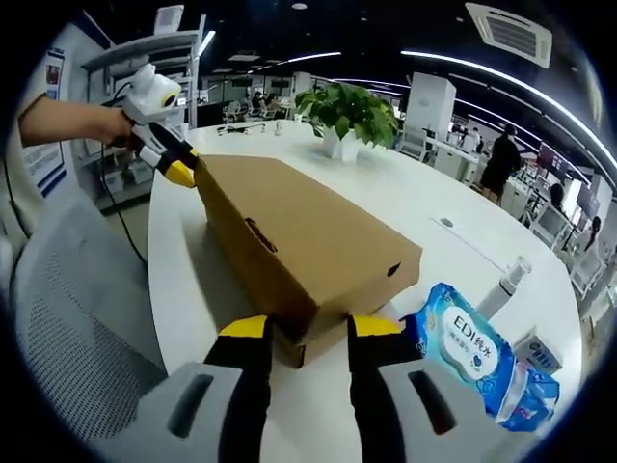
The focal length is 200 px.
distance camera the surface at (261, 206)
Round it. 16 centimetres
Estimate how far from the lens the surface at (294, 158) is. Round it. 68 centimetres
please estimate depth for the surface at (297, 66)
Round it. 511 centimetres
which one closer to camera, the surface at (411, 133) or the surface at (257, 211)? the surface at (257, 211)
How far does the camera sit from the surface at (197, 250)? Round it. 28 centimetres
